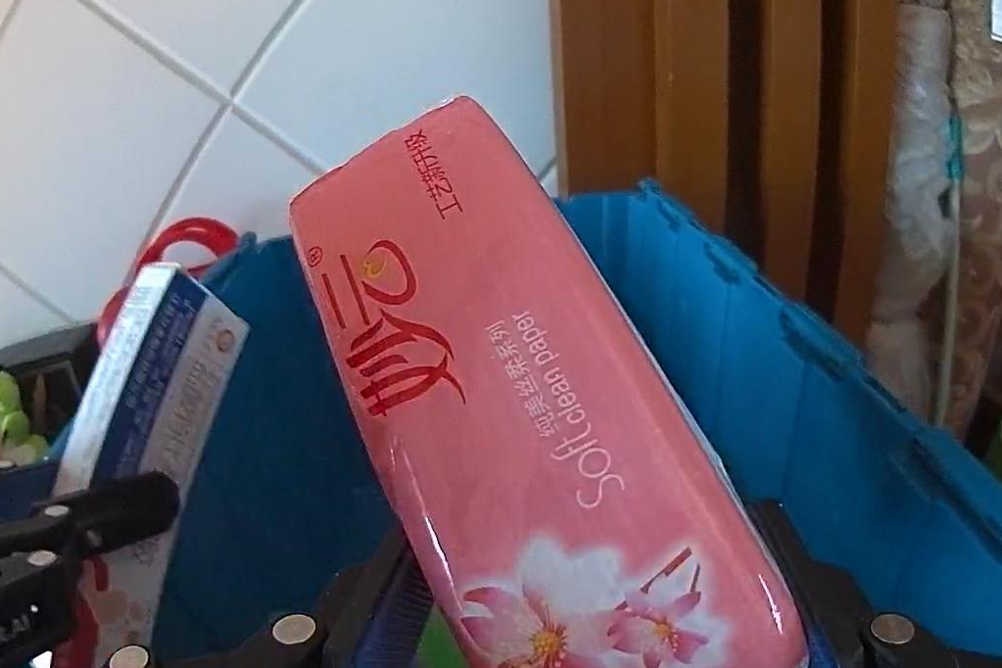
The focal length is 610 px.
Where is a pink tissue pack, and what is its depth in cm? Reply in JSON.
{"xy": [603, 580], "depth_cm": 8.5}
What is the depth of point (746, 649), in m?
0.078
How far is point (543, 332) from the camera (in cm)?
9.7
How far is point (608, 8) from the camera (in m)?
0.625
